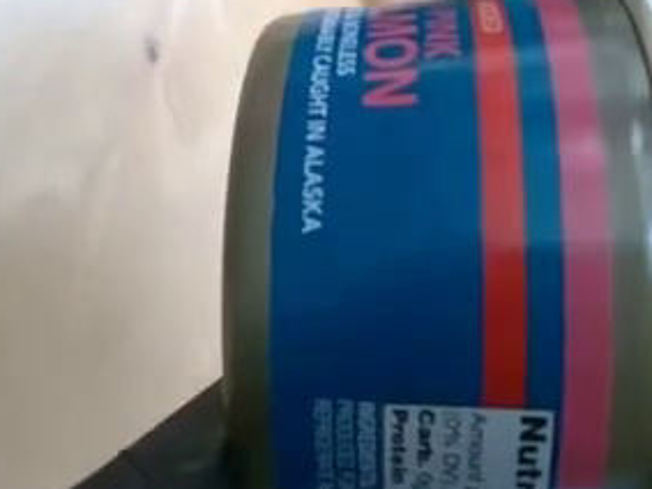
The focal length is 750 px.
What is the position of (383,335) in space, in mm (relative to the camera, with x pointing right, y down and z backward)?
(6, 9, -71)

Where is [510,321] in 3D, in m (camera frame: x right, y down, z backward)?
(0.017, 0.007, -0.069)

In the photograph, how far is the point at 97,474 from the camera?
70 millimetres

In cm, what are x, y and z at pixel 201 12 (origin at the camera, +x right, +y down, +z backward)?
(-3.1, -5.8, -19.1)

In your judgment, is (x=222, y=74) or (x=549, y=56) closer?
(x=549, y=56)

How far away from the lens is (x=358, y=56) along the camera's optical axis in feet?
0.27

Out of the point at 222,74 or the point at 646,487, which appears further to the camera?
the point at 222,74

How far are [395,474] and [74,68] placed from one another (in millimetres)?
114

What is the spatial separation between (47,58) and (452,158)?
104 millimetres

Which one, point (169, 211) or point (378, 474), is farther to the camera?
point (169, 211)

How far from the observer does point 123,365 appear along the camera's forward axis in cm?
15.1

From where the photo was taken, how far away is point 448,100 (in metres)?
0.08

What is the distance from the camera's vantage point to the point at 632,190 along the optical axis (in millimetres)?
70

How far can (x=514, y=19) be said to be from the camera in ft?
0.27

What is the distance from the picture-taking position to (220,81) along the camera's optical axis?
0.634 ft

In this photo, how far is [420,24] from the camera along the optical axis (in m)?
0.09

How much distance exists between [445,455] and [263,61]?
0.05 metres

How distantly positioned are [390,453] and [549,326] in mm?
20

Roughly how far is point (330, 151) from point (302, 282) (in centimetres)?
1.4

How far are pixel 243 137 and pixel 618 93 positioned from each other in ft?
0.13

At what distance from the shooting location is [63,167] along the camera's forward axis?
147 mm
